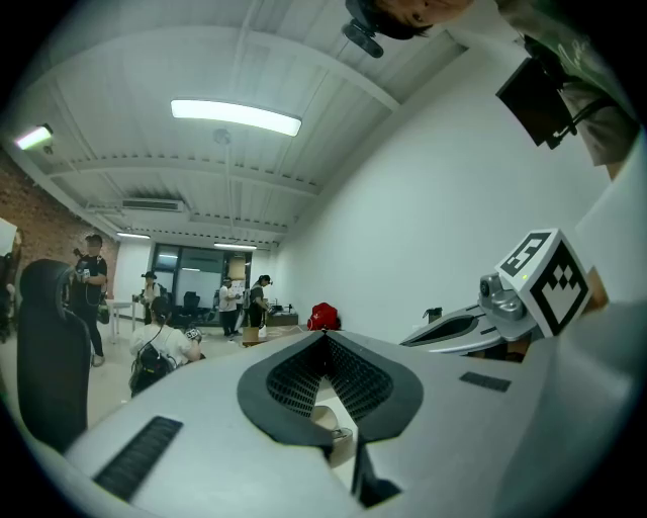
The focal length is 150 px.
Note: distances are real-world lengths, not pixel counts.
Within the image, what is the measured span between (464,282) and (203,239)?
18.912 feet

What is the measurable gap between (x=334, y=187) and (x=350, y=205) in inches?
23.88

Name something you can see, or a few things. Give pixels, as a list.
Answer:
- case (321, 416)

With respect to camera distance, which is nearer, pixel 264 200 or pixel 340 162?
pixel 340 162

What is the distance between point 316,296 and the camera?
2.250 m

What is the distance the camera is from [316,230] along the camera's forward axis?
2503 millimetres

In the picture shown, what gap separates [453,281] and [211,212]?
171.15 inches

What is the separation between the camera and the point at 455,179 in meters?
0.769

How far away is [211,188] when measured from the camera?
2.310 metres

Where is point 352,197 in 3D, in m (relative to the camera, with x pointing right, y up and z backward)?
(0.330, 0.746, -1.766)

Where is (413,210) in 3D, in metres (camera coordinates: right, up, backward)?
(0.689, 0.375, -1.060)

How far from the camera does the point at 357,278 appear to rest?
1550 millimetres

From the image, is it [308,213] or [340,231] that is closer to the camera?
[340,231]

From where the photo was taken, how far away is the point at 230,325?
3.394 meters

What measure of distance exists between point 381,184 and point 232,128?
6.178 feet

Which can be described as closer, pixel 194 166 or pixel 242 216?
pixel 194 166

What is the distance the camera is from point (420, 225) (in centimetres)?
101.4

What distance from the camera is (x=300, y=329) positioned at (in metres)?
1.618
